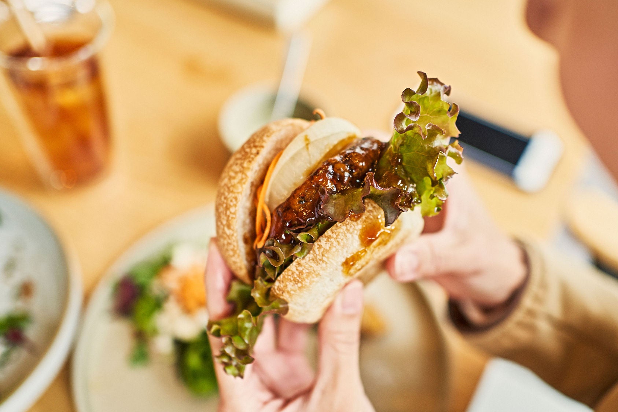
[request] camera to the hamburger at pixel (326, 209) distance pls
[reply] 27.0 centimetres
[request] What's the distance to the burger bottom bun at pixel (341, 260) from the camera position?
[reply] 28.6 centimetres
[request] Camera distance of pixel (43, 124)?
[reply] 38.9 centimetres
[request] Need depth of the burger top bun at pixel (244, 189) from the camera.
[reply] 29.2 centimetres
[request] I want to know how far pixel (315, 267) is from the camera.
[reply] 28.6 centimetres
[request] For my depth test, please say which of pixel (109, 366) and pixel (254, 151) is the farther object.
[reply] pixel (109, 366)
